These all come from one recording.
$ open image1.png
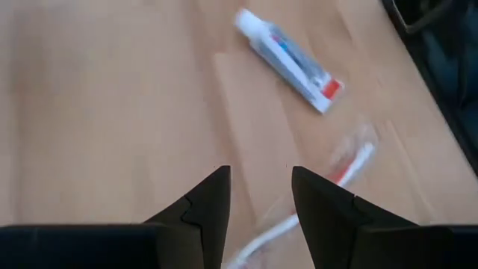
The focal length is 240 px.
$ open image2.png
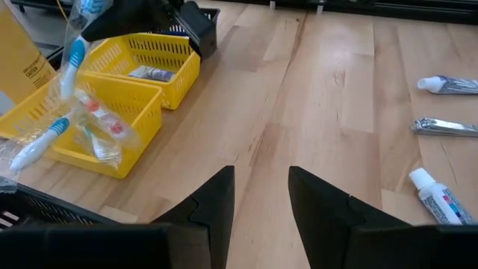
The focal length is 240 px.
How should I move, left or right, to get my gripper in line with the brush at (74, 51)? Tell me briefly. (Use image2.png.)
Relative to my fingers, the brush at (74, 51) is on my left.

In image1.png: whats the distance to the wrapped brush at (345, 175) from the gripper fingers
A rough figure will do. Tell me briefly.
The separation between the fingertips and the wrapped brush at (345, 175) measures 10 centimeters.

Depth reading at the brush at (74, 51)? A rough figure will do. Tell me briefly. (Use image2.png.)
The brush at (74, 51) sits 23 centimeters from the camera.

